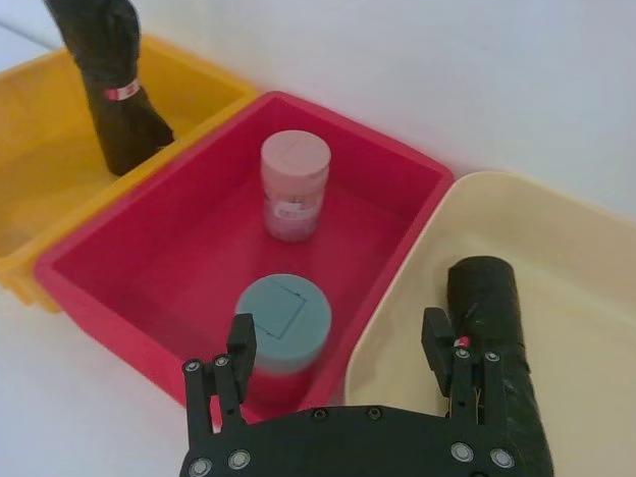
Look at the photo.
- At what distance from the camera does the garbage bag at (487, 298) appear (inches)?
- approx. 11.0 in
- Nearer to camera: the blue-lidded jar at (284, 313), or point (279, 425)?
- point (279, 425)
- I need to know: is point (251, 261) over 7.4 in from the camera? Reply YES or NO.
- YES
